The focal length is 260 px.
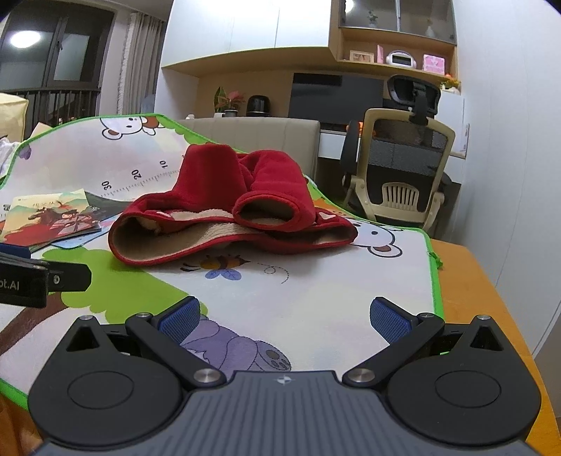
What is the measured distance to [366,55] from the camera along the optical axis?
5.277 ft

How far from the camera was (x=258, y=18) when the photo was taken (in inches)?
54.76

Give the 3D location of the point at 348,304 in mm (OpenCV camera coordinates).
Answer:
(64, 66, 250)

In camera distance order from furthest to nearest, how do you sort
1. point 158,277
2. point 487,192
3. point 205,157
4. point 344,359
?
point 487,192 → point 205,157 → point 158,277 → point 344,359

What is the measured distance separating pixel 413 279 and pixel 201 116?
2497 mm

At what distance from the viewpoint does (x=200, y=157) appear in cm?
44.0

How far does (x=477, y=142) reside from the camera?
1048mm

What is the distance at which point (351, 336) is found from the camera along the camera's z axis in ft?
0.661

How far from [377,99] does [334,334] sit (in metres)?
1.909

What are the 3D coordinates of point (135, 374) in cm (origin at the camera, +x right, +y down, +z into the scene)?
(-3.7, 3.3, 5.0)

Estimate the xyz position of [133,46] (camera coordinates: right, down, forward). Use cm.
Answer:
(-167.3, -211.5, 194.3)

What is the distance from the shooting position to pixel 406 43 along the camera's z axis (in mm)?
1434

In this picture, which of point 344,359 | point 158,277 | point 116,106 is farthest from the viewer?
point 116,106

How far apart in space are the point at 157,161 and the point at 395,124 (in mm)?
960

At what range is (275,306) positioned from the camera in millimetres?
237

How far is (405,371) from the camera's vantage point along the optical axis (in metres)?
0.054

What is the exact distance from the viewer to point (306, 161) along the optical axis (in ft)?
5.068

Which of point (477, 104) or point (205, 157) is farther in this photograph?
point (477, 104)

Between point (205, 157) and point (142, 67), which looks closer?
point (205, 157)

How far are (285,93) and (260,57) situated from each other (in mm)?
392

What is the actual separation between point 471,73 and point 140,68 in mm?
3101

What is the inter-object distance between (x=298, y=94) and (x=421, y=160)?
1163 millimetres

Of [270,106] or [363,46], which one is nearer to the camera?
[363,46]
